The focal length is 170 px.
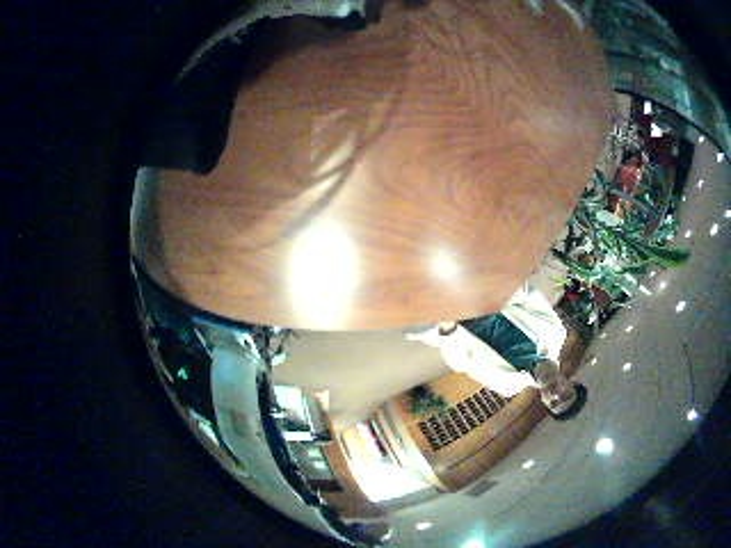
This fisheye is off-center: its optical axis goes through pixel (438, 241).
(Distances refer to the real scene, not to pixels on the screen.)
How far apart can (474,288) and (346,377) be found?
2.64 meters

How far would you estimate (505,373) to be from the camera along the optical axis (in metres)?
0.59

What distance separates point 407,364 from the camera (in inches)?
89.77

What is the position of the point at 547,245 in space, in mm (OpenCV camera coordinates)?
(215, 8, 306)

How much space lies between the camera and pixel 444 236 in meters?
0.16

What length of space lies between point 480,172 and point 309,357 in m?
2.09

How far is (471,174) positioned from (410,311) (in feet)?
0.54

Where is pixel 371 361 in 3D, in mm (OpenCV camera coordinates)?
(-833, 1490, 1755)

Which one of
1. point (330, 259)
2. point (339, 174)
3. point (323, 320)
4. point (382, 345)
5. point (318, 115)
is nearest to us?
point (318, 115)

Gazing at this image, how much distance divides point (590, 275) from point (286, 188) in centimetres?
88.1

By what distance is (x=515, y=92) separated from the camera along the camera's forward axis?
0.11 meters

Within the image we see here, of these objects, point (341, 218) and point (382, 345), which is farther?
point (382, 345)

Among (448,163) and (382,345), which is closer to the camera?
(448,163)

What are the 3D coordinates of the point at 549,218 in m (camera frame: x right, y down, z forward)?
(0.183, -0.038, 0.251)

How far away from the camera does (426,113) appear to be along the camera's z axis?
9.4 cm

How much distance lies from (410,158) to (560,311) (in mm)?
7884

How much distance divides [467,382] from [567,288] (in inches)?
162.17

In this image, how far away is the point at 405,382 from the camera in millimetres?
2789

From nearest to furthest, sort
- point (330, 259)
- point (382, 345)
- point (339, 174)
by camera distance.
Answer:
point (339, 174)
point (330, 259)
point (382, 345)

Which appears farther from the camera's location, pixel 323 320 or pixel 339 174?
pixel 323 320

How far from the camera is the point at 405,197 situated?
0.396ft

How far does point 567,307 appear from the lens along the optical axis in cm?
538.3

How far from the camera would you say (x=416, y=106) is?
8.9cm
